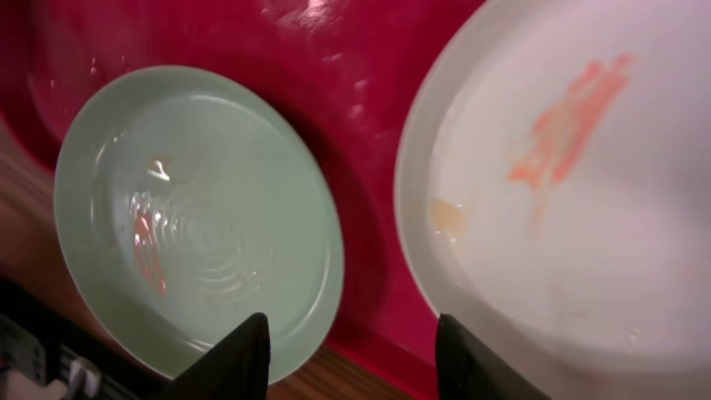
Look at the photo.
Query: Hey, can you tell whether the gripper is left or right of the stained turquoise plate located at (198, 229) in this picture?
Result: right
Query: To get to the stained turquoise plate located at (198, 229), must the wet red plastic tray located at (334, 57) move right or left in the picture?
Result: left
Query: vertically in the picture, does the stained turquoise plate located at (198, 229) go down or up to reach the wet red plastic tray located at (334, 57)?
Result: up
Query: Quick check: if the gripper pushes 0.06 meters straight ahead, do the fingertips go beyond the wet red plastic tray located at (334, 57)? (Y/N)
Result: N
